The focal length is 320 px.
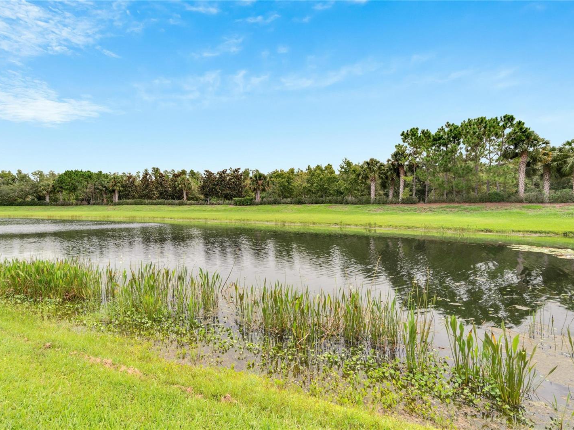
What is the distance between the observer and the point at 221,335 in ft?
29.8

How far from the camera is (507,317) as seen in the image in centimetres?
1125

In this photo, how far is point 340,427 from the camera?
15.8 ft

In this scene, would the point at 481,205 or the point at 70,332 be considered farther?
the point at 481,205

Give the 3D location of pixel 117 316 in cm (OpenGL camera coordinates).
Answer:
(-530, -319, -984)

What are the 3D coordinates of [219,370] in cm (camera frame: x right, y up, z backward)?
(-147, -334, -687)

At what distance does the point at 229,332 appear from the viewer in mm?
9230

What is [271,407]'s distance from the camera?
5222 mm

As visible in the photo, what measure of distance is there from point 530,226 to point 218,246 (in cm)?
3114

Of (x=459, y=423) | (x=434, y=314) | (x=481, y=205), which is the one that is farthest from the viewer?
(x=481, y=205)

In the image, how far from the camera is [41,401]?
454cm

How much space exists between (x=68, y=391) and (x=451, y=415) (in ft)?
21.4

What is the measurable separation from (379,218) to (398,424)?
4456cm

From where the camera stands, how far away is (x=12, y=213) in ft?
236

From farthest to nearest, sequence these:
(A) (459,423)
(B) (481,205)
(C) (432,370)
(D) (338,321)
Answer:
(B) (481,205), (D) (338,321), (C) (432,370), (A) (459,423)

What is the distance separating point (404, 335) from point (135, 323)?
24.7 ft

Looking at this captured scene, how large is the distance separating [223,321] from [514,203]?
188 feet

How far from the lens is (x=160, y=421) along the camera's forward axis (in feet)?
14.6

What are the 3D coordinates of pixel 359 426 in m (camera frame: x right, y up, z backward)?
(1.08, -3.16, -4.87)

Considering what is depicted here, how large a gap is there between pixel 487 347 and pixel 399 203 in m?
60.6

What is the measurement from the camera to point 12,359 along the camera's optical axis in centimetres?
569

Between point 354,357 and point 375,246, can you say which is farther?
point 375,246
